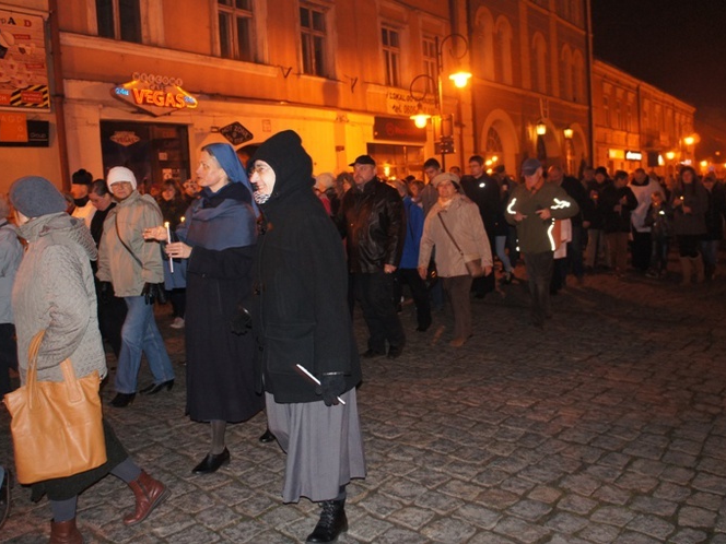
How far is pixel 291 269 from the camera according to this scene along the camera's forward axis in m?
3.26

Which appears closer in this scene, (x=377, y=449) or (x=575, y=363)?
(x=377, y=449)

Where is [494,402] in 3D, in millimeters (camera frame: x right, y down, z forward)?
(1075, 1066, 5588)

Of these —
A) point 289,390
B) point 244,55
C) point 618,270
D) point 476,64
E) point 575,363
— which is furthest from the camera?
point 476,64

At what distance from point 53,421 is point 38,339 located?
40 cm

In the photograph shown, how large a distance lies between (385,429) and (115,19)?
1135 centimetres

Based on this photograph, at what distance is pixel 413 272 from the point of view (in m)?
8.54

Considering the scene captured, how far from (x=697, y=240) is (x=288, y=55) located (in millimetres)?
10274

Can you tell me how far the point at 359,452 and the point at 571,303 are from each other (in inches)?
281

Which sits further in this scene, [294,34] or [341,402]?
[294,34]

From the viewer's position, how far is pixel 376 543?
3451mm

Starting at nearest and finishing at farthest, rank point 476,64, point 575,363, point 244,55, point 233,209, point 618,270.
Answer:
point 233,209 → point 575,363 → point 618,270 → point 244,55 → point 476,64

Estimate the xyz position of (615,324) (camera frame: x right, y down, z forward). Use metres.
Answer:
(3.10, 0.65, 8.42)

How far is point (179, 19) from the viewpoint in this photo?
1419 cm

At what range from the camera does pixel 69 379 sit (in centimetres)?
331

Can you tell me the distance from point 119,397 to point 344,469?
10.1 ft

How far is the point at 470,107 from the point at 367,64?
6.09 m

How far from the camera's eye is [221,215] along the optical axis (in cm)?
423

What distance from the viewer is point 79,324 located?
3.33 m

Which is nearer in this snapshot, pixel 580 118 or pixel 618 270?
pixel 618 270

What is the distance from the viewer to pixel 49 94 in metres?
12.0

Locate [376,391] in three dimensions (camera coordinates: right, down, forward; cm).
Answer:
(12, 106, 603)

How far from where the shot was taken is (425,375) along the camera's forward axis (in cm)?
648
